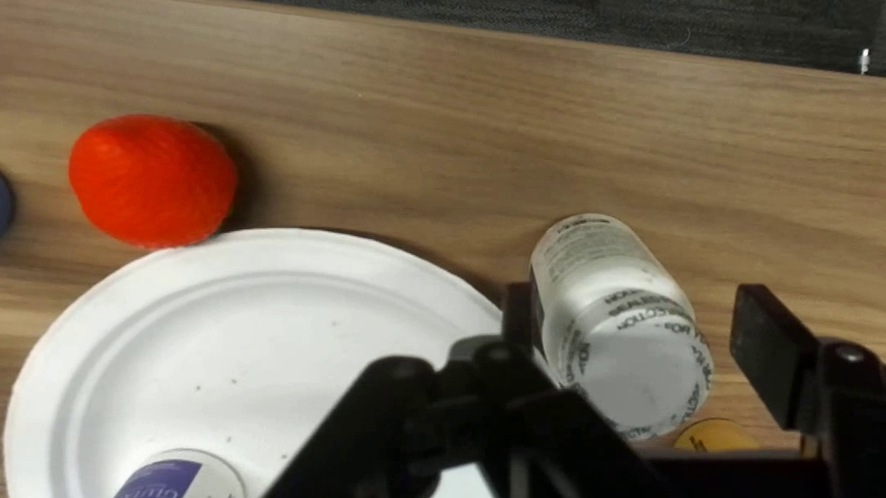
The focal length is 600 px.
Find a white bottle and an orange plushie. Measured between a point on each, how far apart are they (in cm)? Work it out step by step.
White bottle: at (614, 305), depth ~ 15.8 cm
Orange plushie: at (152, 181), depth ~ 17.7 cm
Gap in the image plane ~ 13.7 cm
Depth gap = 17.7 - 15.8 = 1.9 cm
Total distance = sqrt(gap in the image plane**2 + depth gap**2) = sqrt(13.7**2 + 1.9**2) = 13.8 cm
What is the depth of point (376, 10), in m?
1.27
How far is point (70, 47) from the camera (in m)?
0.20
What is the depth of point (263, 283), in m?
0.22
